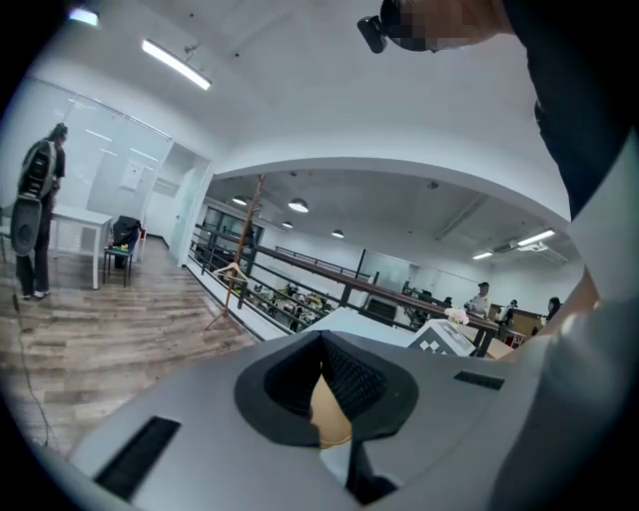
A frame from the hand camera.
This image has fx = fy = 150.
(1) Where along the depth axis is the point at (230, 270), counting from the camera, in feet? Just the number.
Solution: 4.7
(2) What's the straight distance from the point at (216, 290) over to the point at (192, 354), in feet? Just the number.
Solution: 4.4
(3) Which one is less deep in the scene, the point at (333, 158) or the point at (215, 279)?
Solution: point at (333, 158)
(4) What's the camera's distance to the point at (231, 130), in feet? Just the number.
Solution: 7.9
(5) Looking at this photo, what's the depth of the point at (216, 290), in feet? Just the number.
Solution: 6.8
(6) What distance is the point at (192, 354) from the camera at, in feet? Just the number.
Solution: 2.9
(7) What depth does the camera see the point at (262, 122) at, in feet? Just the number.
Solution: 7.4
